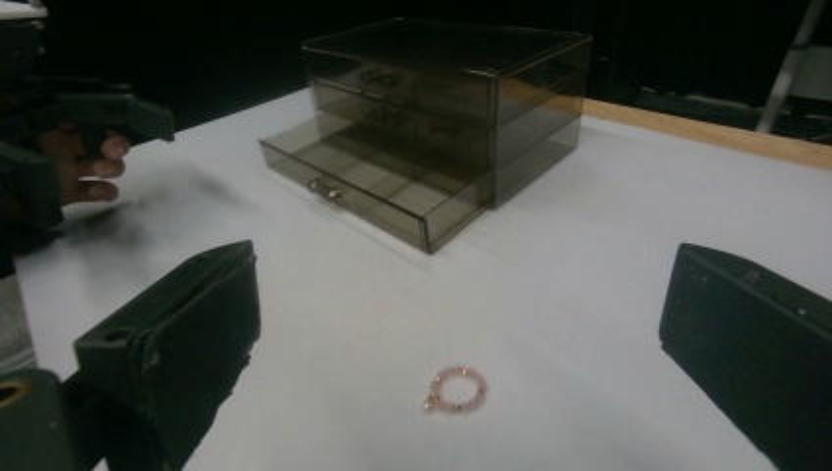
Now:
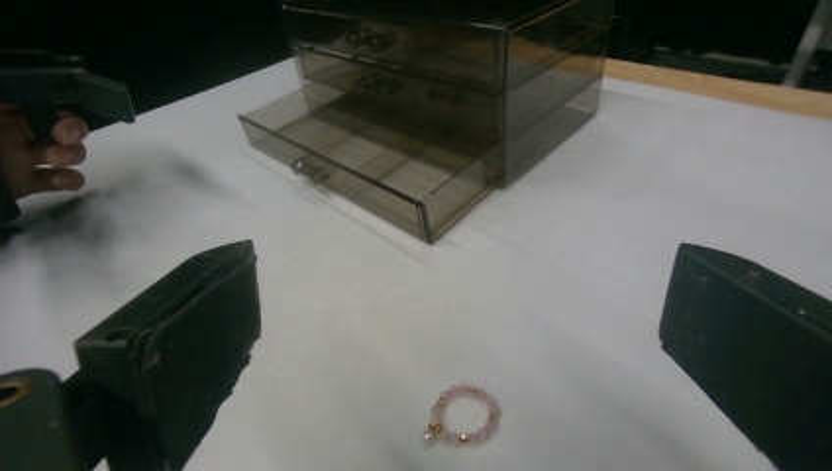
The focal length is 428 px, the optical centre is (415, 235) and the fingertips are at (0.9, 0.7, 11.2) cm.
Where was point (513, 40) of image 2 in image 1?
[505, 83]
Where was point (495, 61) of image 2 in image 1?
[487, 101]
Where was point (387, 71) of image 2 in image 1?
[394, 106]
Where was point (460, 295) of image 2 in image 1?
[455, 297]
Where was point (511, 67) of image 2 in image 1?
[501, 106]
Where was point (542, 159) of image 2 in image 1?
[528, 185]
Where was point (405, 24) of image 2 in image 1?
[410, 67]
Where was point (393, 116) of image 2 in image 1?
[397, 145]
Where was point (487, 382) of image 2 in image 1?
[477, 365]
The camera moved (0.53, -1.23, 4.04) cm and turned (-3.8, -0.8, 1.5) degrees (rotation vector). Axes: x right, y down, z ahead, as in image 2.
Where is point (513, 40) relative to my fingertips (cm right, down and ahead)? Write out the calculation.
Match in image 1: (505, 83)
Lens distortion: small
Corrected for the turn = (505, 83) rotated by (3.8, 0.8, -1.5) degrees = (509, 47)
Disparity in y = 47 - 40 = 7 px, too small to triangulate
Depth ~ 23.4 cm
Right of the camera = (x - centre x) * depth / focal length = (513 - 415) * 23.4 / 428 = 5.4 cm
Down from the camera = (y - centre y) * depth / focal length = (40 - 235) * 23.4 / 428 = -10.7 cm
Offset = (right, down, depth) - fingertips = (5.4, -10.7, 23.4) - (0.9, 0.7, 11.2) = (4.5, -11.4, 12.2) cm
Between the fingers? no
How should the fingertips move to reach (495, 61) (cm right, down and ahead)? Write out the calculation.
Match in image 1: (487, 101)
Lens distortion: small
Corrected for the turn = (487, 101) rotated by (3.8, 0.8, -1.5) degrees = (491, 67)
Disparity in y = 67 - 61 = 6 px, too small to triangulate
Depth ~ 24.1 cm
Right of the camera = (x - centre x) * depth / focal length = (495 - 415) * 24.1 / 428 = 4.5 cm
Down from the camera = (y - centre y) * depth / focal length = (61 - 235) * 24.1 / 428 = -9.8 cm
Offset = (right, down, depth) - fingertips = (4.5, -9.8, 24.1) - (0.9, 0.7, 11.2) = (3.6, -10.5, 12.9) cm
Between the fingers? no
